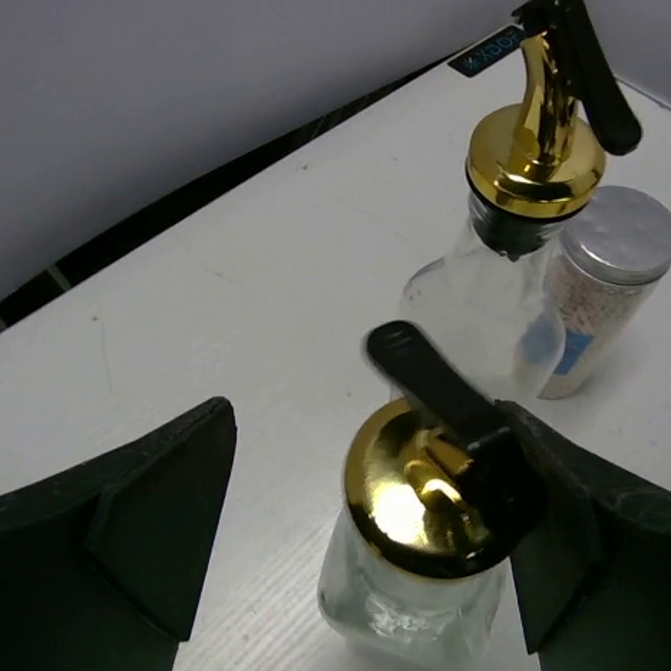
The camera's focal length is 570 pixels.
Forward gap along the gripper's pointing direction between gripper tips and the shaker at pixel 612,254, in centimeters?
12.9 centimeters.
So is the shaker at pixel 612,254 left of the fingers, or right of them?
Right.
